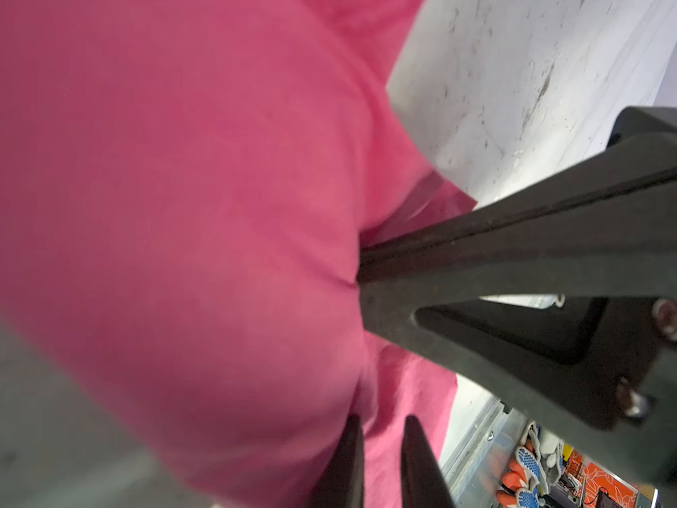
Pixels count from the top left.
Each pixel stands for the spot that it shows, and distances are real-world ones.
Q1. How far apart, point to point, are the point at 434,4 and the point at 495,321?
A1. ~0.074 m

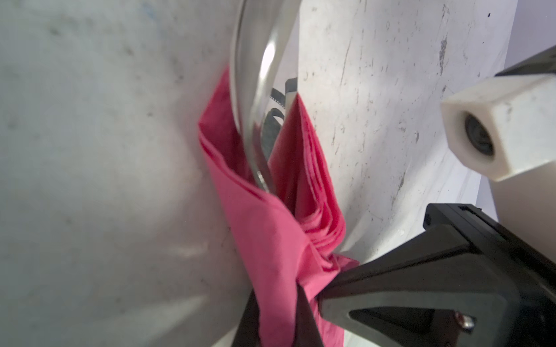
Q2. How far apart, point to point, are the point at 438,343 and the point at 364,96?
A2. ~0.127 m

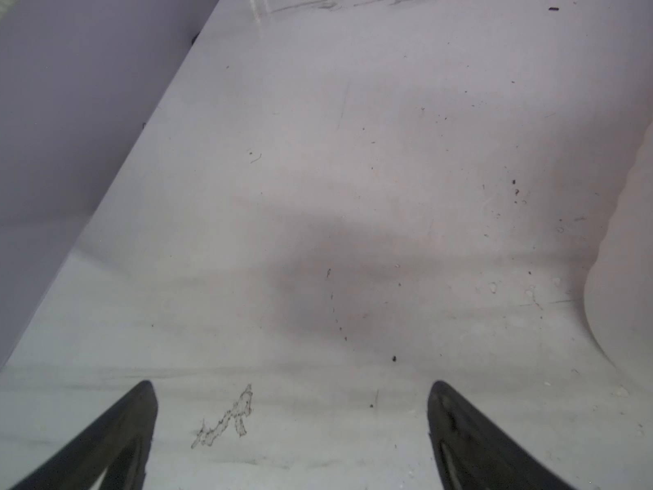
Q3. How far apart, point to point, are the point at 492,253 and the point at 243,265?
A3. ~0.160 m

